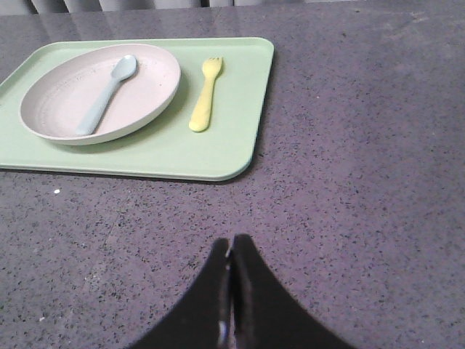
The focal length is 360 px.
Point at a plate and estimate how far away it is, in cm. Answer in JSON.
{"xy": [57, 102], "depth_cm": 46.9}
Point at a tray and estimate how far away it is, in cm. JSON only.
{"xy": [162, 150], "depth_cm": 38.5}
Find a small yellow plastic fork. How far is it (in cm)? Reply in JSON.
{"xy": [199, 123], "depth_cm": 40.3}
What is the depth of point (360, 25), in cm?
52.0
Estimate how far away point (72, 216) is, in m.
0.341
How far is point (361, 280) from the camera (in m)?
0.263
